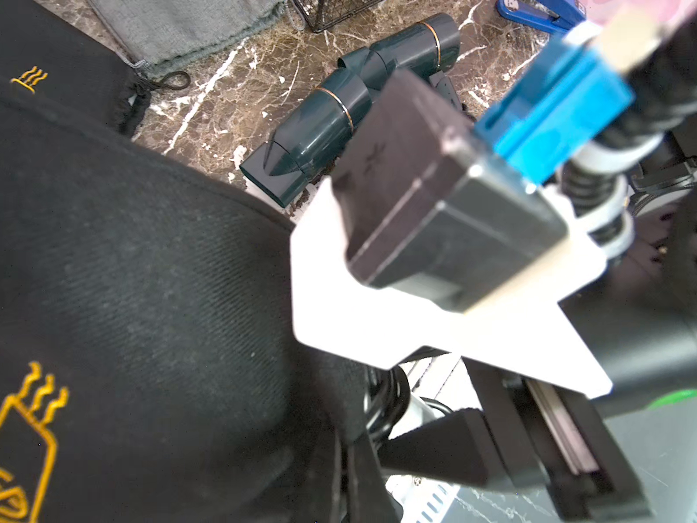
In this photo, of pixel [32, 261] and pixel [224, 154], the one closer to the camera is pixel [32, 261].
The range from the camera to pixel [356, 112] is 332 mm.
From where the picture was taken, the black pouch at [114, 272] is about 70 mm away.
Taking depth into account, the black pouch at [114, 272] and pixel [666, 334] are 152 mm apart.
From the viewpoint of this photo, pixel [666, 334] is 87 mm away.
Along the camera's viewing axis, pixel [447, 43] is 372 mm out.
